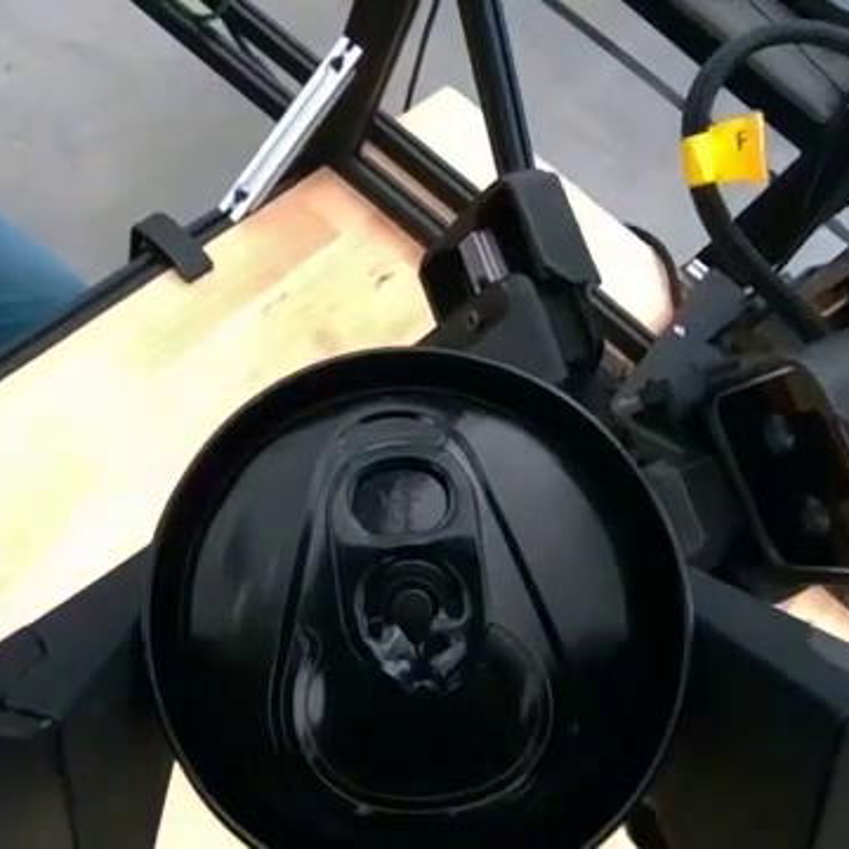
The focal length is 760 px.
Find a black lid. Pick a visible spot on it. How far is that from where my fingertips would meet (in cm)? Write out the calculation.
Where the fingertips would meet: pixel (404, 559), depth ~ 10.9 cm
Black lid: pixel (411, 635), depth ~ 7.8 cm
Ahead = object depth - fingertip depth = 7.8 - 10.9 = -3.1 cm
Right of the fingertips ~ -0.2 cm
Down from the fingertips ~ 0.3 cm
Straight-line distance = sqrt(ahead**2 + right**2 + down**2) = sqrt((-3.1)**2 + (-0.2)**2 + 0.3**2) = 3.1 cm
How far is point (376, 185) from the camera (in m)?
0.64
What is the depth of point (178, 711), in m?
0.08
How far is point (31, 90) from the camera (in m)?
1.67
